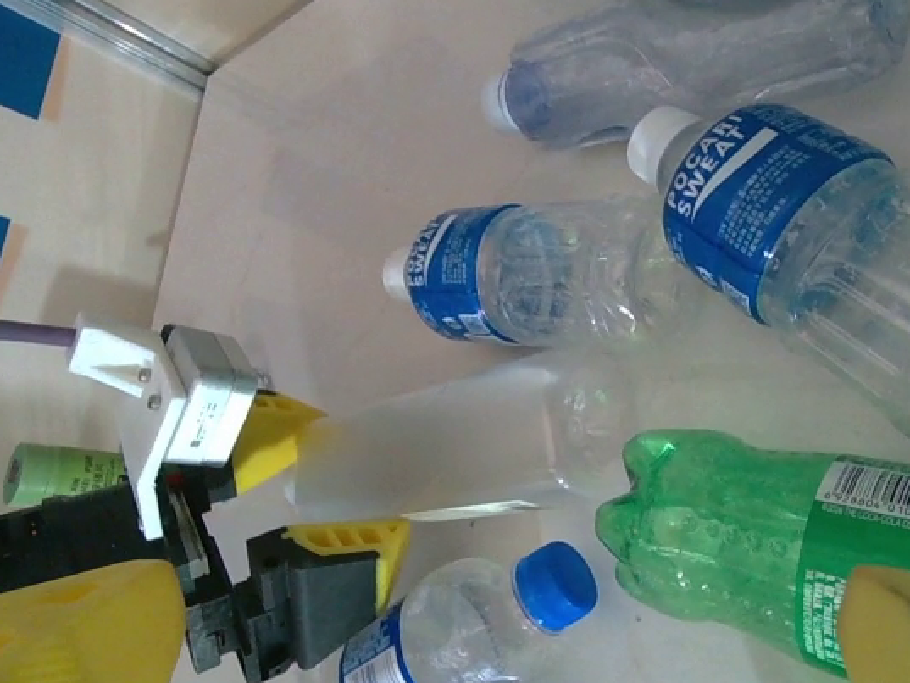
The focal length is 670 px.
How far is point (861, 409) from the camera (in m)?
0.224
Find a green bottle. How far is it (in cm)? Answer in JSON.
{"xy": [760, 546], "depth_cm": 18.1}
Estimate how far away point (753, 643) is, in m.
0.229
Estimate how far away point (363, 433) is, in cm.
31.3
